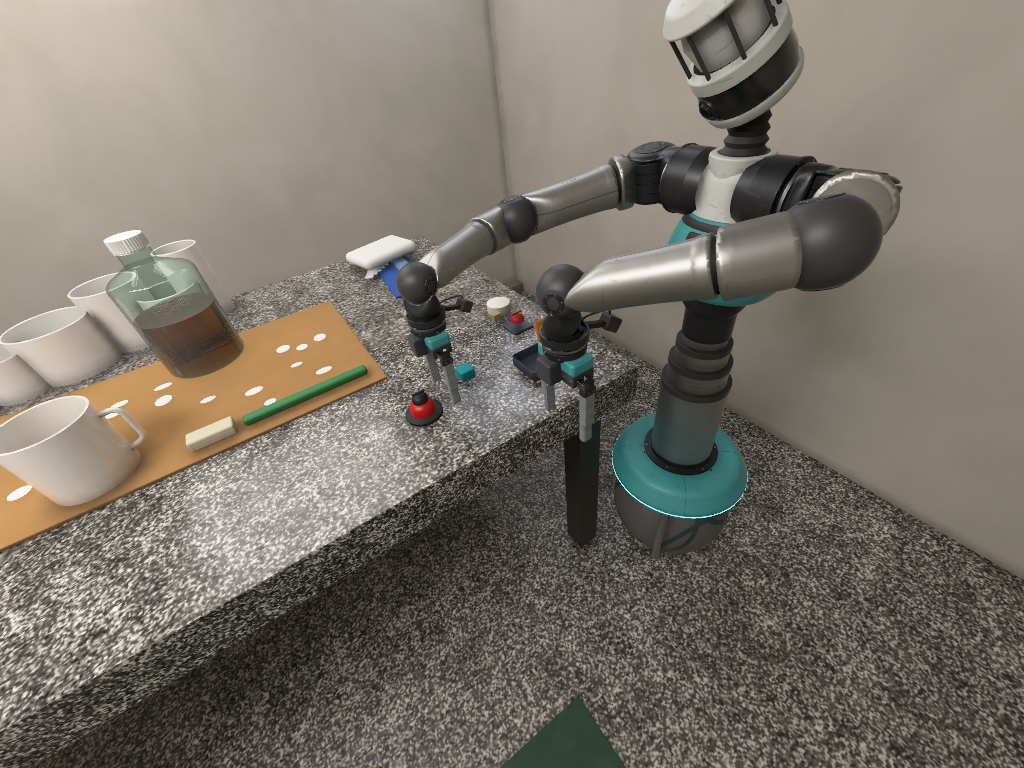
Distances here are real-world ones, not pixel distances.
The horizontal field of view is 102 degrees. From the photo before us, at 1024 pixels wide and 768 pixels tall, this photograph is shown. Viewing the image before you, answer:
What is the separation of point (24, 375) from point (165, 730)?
1.013 meters

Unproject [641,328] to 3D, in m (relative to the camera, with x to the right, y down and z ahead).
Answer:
(0.636, -0.273, 2.040)

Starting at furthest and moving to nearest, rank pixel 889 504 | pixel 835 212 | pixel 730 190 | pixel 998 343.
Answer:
pixel 889 504 > pixel 998 343 > pixel 730 190 > pixel 835 212

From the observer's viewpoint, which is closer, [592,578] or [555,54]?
[592,578]

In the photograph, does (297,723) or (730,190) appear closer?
(730,190)

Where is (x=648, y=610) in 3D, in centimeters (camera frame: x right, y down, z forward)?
(40.2, 66.7, 122.3)

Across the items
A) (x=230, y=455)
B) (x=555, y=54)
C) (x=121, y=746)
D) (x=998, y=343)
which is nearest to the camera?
(x=230, y=455)

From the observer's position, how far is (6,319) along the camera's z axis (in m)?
1.586

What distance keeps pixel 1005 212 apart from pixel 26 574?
2.026 meters

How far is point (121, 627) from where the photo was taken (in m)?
0.601

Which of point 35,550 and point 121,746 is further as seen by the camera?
point 121,746

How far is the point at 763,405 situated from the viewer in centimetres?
164.7

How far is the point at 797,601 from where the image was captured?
3.935 ft

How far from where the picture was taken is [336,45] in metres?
1.732

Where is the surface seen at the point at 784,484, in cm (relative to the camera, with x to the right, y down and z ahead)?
(98.0, 36.1, 149.4)

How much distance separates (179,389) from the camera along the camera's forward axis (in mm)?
1040

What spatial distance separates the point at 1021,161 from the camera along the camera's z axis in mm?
868

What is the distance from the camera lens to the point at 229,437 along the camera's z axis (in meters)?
0.881

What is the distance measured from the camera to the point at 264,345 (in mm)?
1162

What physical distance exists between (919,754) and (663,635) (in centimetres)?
55.9

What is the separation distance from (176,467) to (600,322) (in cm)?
86.8

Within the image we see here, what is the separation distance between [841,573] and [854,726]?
39.8cm

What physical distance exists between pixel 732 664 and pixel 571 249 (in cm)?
186.8
